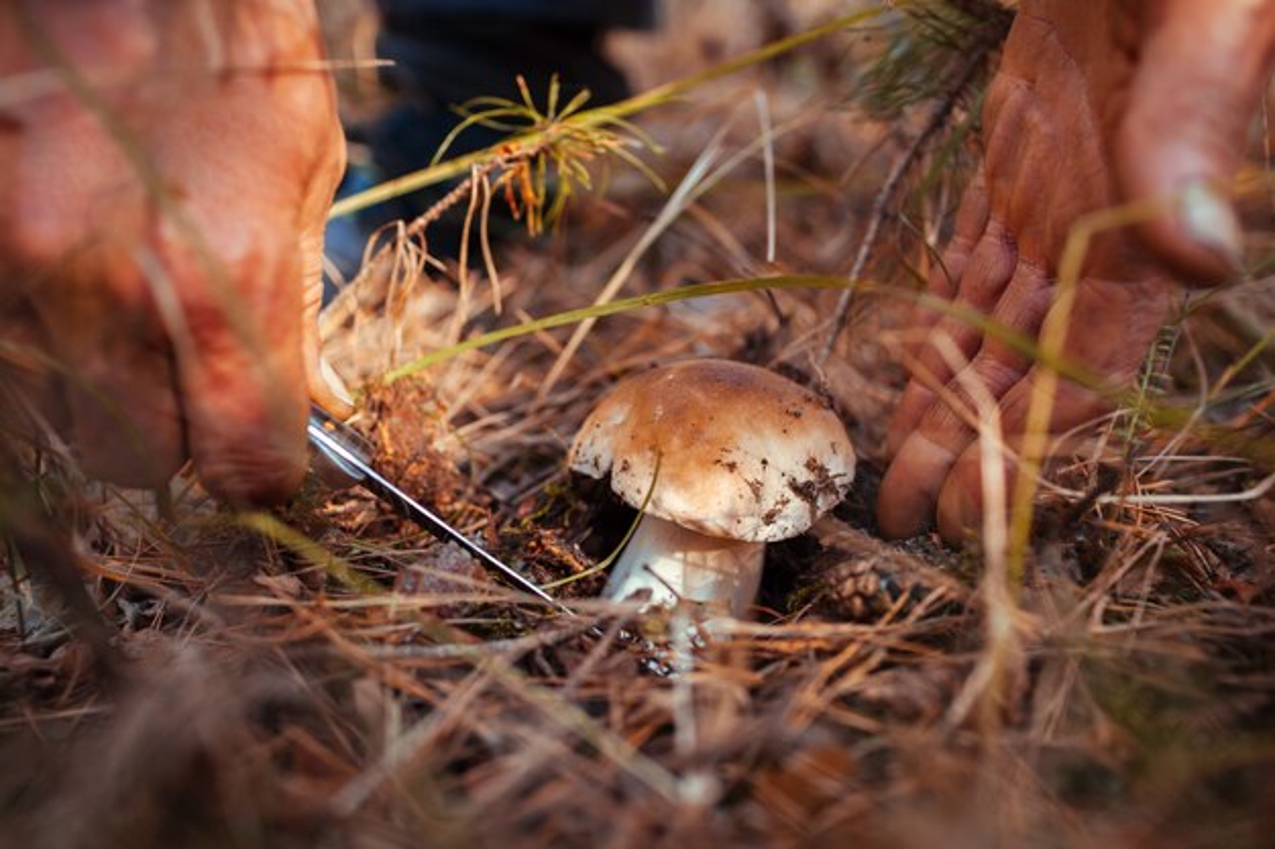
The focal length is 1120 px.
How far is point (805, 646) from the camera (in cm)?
19.2
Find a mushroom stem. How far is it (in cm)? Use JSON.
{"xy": [687, 569], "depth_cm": 22.6}
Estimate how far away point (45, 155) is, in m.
0.164
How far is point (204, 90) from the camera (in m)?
0.169
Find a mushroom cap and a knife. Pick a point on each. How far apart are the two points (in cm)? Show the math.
Mushroom cap: pixel (719, 448), depth ≈ 20.4 cm
Knife: pixel (432, 524), depth ≈ 21.5 cm
Difference across the image ≈ 5.6 cm
Depth difference = 21.5 − 20.4 = 1.1 cm
Straight-line distance = √(difference across the image² + depth difference²) = √(5.6² + 1.1²) = 5.7 cm
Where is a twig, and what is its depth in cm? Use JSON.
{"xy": [893, 188], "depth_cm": 26.5}
